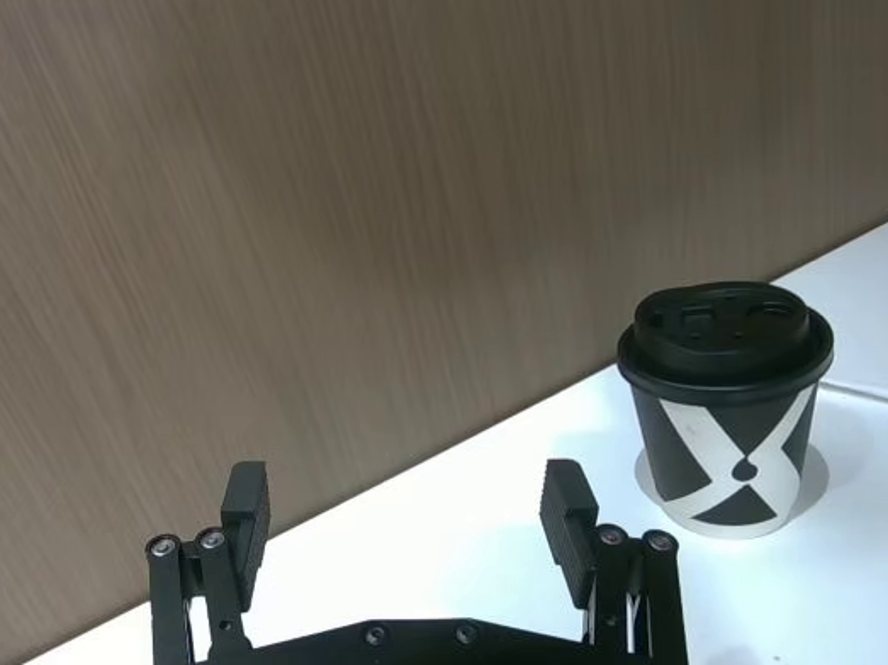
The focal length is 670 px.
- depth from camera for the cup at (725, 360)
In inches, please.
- I'd say 10.9 inches.
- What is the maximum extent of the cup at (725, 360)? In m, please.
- About 0.123 meters.
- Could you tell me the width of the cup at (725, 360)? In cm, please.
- Around 8.0 centimeters across.
